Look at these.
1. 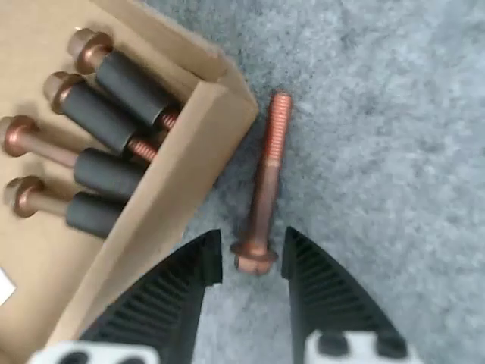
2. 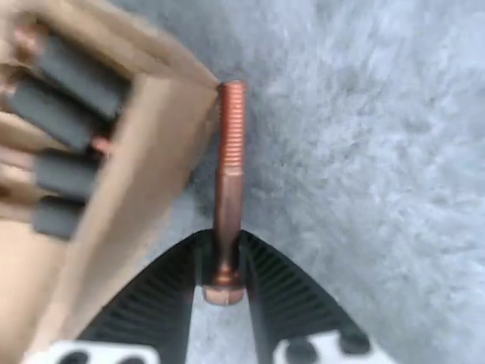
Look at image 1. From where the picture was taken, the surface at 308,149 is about 11.5 centimeters away.
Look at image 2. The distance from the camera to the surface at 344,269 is 13.1 centimeters.
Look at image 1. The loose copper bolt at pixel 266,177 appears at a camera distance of 11.7 centimeters.
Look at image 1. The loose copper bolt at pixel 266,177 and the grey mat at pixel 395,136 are 4.4 centimeters apart.
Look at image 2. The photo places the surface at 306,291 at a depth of 9.2 centimeters.
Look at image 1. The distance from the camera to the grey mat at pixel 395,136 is 11.3 centimeters.
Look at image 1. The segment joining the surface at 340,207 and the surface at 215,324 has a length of 6.5 centimeters.
